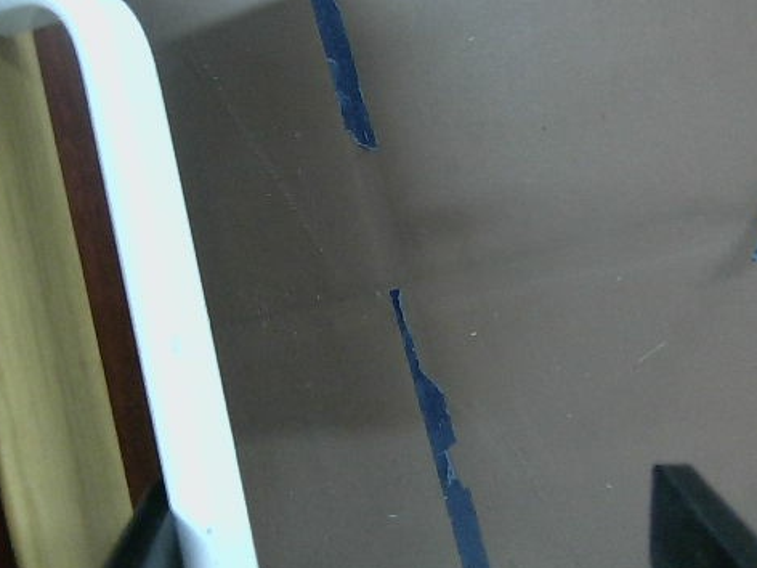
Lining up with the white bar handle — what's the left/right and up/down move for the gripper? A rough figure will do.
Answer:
84 millimetres left, 103 millimetres up
